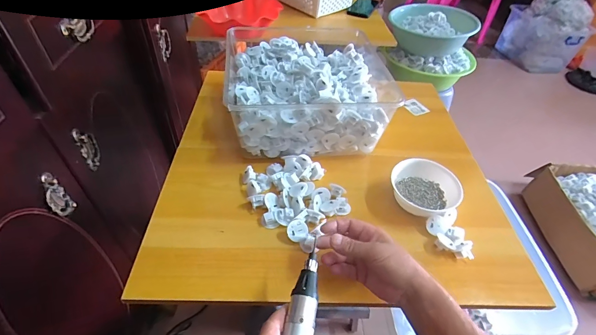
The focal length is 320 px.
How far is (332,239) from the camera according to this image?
42.1 cm

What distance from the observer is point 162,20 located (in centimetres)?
81.2

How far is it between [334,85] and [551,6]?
1656 mm

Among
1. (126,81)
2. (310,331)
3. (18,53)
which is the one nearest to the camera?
(310,331)

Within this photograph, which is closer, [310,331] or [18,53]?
[310,331]

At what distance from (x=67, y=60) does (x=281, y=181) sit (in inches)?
14.73

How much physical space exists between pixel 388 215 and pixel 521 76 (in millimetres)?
1665

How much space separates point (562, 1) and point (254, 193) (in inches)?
74.08

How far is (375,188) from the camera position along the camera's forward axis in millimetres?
582

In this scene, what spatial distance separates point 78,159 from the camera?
542 mm

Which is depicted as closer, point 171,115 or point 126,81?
point 126,81

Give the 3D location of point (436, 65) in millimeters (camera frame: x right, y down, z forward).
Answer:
(463, -339, 1067)

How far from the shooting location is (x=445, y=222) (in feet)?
1.716

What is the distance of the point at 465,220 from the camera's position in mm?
586

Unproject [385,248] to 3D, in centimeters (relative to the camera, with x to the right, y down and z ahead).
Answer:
(11.2, 10.3, 40.8)

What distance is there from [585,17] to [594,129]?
53.3 cm

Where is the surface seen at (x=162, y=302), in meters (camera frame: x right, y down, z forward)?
(-0.178, 0.178, 0.423)

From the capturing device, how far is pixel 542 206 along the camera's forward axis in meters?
1.089

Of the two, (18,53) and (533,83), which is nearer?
(18,53)

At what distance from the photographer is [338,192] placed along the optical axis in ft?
1.800

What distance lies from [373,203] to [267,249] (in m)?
0.207

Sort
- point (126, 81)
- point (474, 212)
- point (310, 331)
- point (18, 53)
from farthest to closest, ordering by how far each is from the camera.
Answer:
1. point (126, 81)
2. point (474, 212)
3. point (18, 53)
4. point (310, 331)

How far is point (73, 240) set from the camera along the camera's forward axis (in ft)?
1.813
